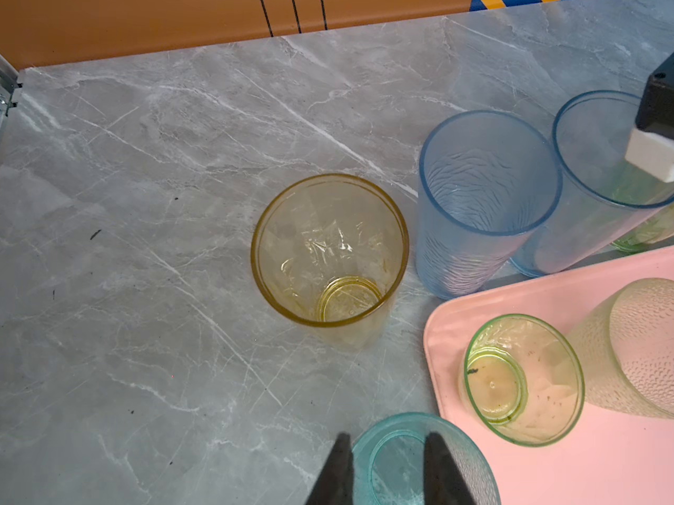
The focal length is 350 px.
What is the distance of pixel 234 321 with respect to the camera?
0.327 meters

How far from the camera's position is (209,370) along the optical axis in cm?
31.4

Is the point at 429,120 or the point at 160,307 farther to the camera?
the point at 429,120

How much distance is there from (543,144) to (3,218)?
489 millimetres

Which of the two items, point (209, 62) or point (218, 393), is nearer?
point (218, 393)

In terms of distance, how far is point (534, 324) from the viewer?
0.217 m

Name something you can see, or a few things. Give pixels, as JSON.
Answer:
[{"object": "smooth blue tumbler", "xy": [597, 162]}, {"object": "ribbed blue tumbler", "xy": [482, 199]}, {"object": "tall yellow tumbler", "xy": [329, 255]}, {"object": "teal tumbler", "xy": [405, 490]}]

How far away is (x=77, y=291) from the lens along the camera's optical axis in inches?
14.13

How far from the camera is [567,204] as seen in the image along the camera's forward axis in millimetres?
197

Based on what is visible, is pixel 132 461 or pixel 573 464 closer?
pixel 573 464

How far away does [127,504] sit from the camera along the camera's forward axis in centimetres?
28.5

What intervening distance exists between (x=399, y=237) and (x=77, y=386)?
0.296 m

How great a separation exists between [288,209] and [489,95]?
0.311 meters

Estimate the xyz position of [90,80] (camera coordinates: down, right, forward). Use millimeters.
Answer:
(-189, -281, 465)

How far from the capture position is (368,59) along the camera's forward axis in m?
0.433

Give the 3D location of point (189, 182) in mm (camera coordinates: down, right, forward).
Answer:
(-67, -146, 391)

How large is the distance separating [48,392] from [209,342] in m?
0.128

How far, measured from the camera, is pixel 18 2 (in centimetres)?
44.9
